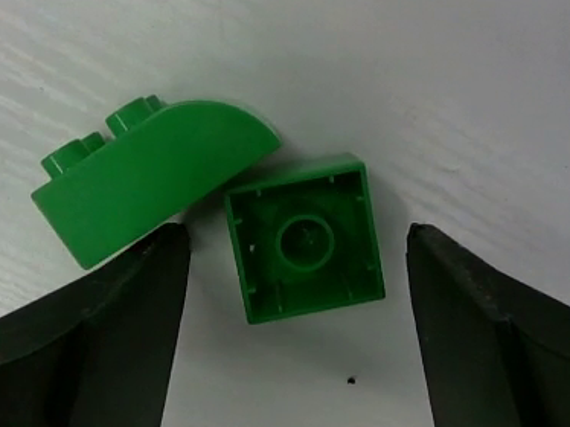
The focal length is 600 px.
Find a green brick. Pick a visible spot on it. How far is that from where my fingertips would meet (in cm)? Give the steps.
Where the fingertips would meet: pixel (295, 235), depth ~ 14.9 cm
Green brick: pixel (302, 223), depth ~ 13.6 cm
Forward = object depth - fingertip depth = 13.6 - 14.9 = -1.3 cm
Right of the fingertips ~ 0.2 cm
Down from the fingertips ~ -0.5 cm
Straight-line distance = sqrt(forward**2 + right**2 + down**2) = sqrt((-1.3)**2 + 0.2**2 + (-0.5)**2) = 1.4 cm
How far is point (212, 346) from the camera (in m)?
0.156
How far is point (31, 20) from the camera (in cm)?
14.1
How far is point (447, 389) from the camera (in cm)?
10.7
